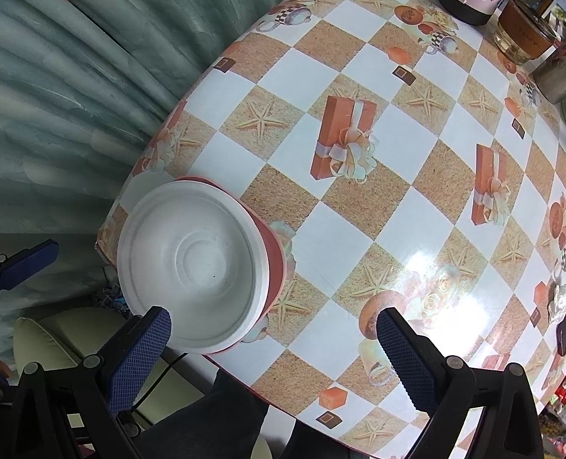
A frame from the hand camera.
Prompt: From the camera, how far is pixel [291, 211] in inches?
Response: 7.8 in

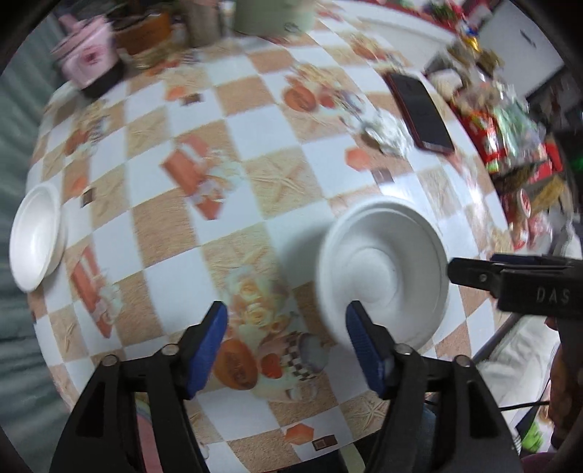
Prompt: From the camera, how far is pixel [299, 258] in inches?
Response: 7.4 in

